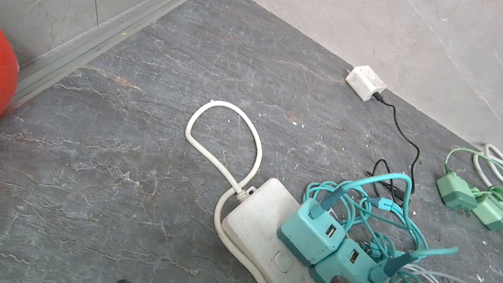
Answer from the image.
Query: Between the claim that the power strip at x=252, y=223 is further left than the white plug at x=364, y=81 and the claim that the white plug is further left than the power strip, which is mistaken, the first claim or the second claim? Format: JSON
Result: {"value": "the second claim"}
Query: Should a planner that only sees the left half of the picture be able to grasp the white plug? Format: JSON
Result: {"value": "no"}
